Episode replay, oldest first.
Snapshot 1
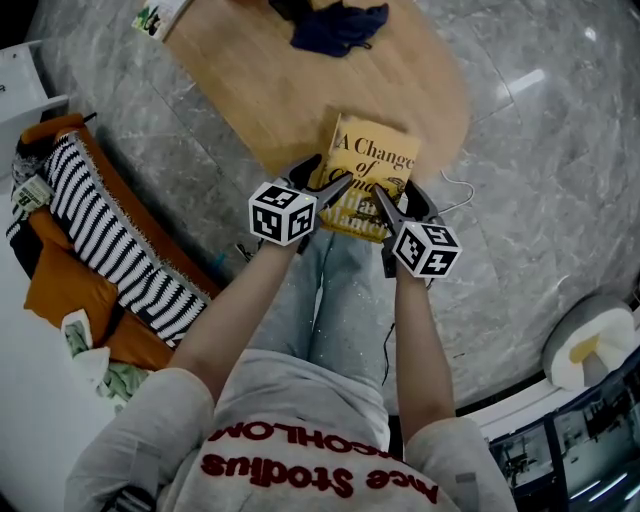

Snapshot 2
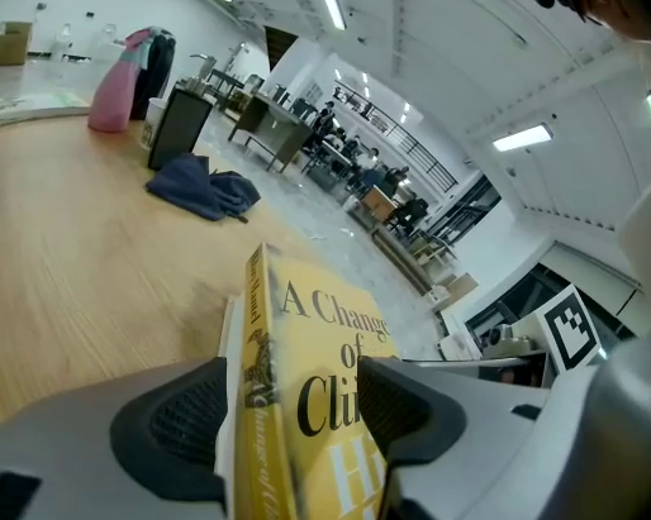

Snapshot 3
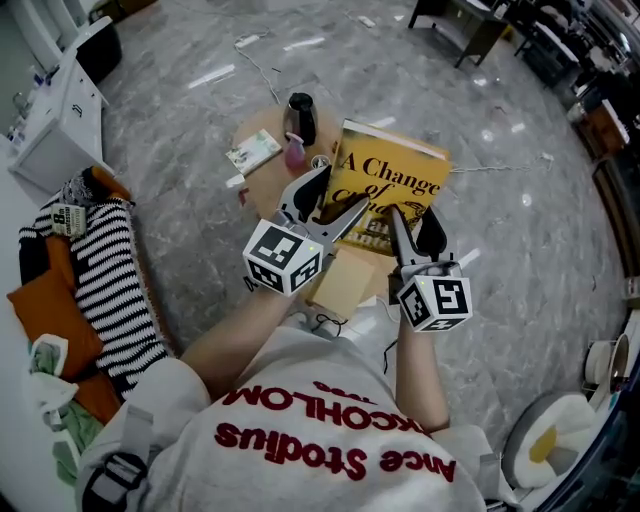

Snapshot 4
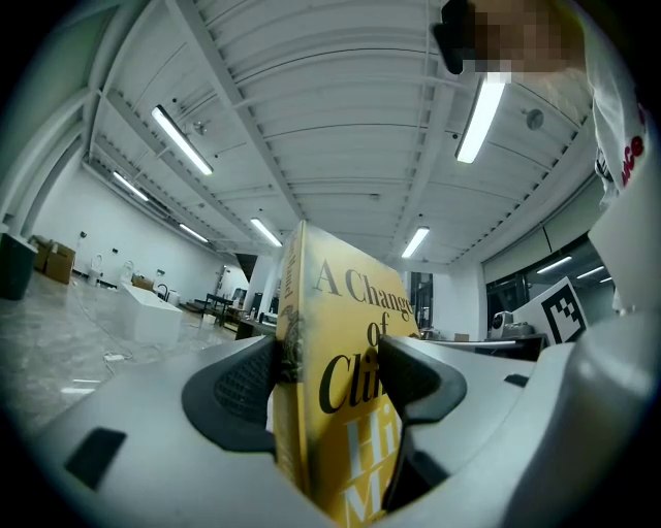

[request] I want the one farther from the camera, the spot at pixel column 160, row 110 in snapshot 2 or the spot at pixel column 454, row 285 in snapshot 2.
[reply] spot at pixel column 454, row 285 in snapshot 2
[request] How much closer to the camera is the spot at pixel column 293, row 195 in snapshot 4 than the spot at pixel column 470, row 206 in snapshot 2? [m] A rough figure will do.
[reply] 2.5
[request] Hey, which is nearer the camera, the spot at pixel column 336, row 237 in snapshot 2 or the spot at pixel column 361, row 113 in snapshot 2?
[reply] spot at pixel column 336, row 237 in snapshot 2
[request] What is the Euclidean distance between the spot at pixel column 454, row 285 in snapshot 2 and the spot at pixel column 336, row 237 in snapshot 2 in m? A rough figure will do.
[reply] 3.2
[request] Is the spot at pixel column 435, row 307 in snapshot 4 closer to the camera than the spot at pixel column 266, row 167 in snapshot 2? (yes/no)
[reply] no
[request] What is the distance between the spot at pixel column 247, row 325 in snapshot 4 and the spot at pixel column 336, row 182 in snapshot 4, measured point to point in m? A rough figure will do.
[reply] 2.8
